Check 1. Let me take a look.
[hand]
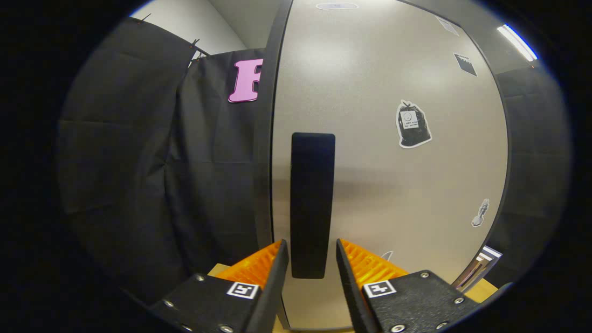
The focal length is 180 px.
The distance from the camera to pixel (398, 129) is 0.13 m.
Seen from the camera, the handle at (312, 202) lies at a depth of 0.14 m.
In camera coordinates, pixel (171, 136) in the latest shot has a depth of 0.72 m.
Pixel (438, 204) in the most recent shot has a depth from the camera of 0.14 m.
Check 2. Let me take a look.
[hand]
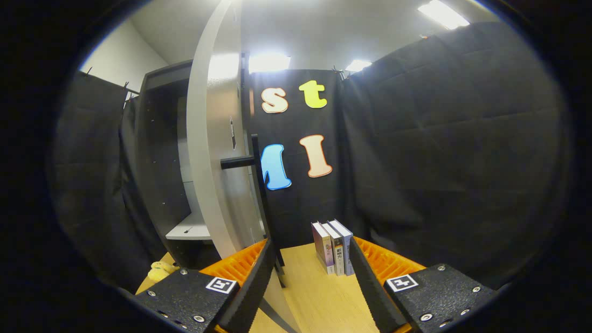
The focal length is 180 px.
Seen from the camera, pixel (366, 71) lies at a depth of 0.93 m.
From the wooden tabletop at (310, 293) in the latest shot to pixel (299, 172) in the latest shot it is 0.78 m.
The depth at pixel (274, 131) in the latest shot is 1.07 m.
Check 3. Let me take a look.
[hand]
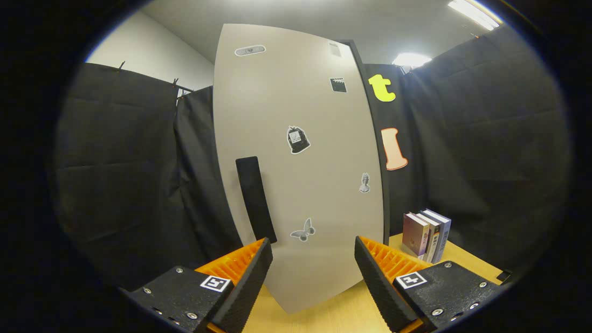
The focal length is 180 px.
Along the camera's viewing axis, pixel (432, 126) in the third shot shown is 0.84 m out.
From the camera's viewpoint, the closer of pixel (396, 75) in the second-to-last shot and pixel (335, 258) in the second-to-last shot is pixel (335, 258) in the second-to-last shot.
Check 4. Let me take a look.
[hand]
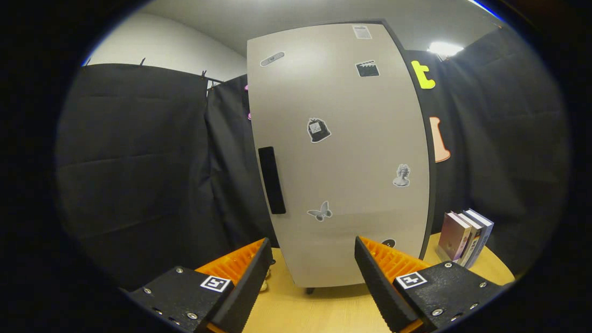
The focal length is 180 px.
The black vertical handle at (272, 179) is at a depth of 0.32 m.
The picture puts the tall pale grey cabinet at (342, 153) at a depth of 0.30 m.
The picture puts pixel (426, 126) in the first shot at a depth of 0.13 m.
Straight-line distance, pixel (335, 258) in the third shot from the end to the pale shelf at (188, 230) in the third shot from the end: 0.52 m.
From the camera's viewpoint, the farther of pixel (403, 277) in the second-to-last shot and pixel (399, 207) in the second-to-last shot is pixel (399, 207) in the second-to-last shot.
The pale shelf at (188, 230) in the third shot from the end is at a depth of 0.49 m.
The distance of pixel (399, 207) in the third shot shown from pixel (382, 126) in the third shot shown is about 0.61 m.
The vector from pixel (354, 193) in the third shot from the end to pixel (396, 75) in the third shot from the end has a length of 0.88 m.
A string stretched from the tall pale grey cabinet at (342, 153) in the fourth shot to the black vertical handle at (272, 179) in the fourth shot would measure 0.14 m.
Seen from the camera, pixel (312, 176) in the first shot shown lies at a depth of 0.14 m.
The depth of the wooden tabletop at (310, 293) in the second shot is 0.46 m.
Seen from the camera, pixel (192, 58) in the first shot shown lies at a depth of 0.81 m.
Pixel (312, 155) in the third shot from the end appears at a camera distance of 1.10 m.
